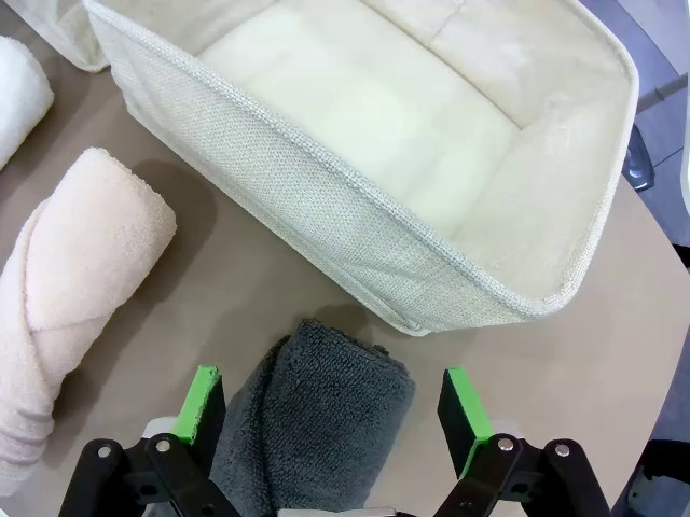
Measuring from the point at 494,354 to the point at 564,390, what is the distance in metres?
0.08

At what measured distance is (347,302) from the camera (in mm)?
249

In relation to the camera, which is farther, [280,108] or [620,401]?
[620,401]

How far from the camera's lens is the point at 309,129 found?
256 mm

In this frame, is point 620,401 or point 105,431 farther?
point 620,401

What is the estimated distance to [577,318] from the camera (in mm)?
287

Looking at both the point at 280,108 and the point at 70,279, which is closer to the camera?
the point at 70,279

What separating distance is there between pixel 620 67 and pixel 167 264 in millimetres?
328

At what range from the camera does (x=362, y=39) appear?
27.1 centimetres

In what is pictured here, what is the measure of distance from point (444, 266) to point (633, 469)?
37.2 cm

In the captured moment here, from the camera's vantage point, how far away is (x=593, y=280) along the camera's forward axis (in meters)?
0.29

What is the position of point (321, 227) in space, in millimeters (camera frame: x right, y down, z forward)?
(-11, -17, 175)

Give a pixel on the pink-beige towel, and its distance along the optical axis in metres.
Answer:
(77,279), 0.161 metres

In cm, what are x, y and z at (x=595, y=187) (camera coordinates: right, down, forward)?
(12.5, -3.9, 16.5)

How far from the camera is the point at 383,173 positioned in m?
0.26

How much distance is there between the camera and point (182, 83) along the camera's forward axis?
0.14 meters

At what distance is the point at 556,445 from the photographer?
9.1 centimetres

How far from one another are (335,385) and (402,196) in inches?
5.41
